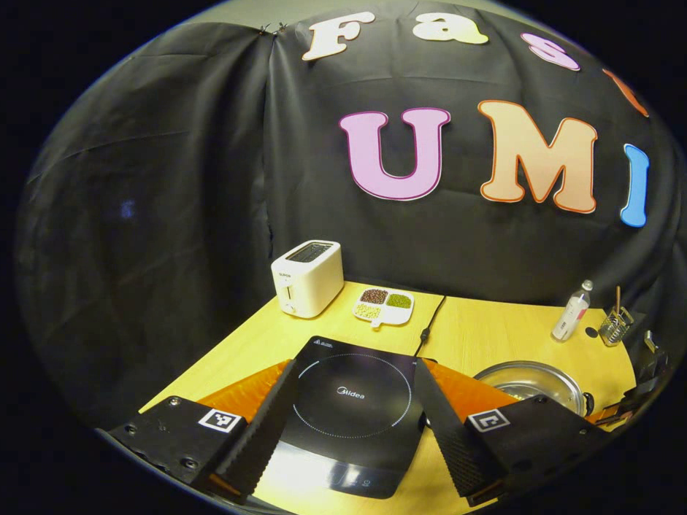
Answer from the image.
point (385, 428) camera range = 0.225 metres
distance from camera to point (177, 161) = 0.456 metres
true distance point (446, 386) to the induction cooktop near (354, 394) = 0.247 metres
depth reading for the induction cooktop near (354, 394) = 0.289 metres
